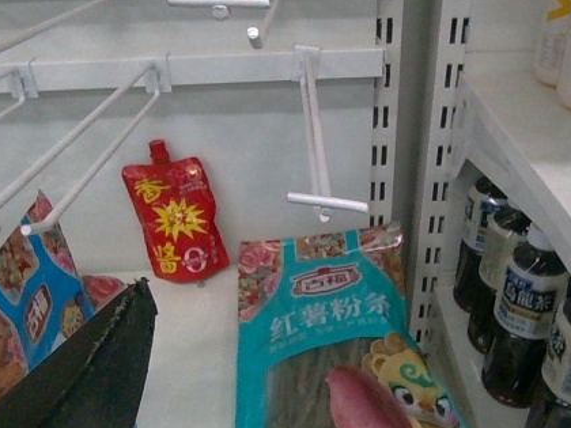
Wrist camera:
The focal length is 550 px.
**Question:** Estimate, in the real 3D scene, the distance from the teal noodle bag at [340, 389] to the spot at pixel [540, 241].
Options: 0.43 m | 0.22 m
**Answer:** 0.22 m

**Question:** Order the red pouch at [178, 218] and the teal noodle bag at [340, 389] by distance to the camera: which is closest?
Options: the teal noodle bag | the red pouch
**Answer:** the teal noodle bag

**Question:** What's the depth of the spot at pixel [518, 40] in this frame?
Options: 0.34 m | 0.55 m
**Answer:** 0.55 m

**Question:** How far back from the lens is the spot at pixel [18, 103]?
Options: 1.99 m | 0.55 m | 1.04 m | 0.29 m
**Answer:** 0.55 m

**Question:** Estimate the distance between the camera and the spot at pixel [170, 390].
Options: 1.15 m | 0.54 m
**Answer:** 0.54 m

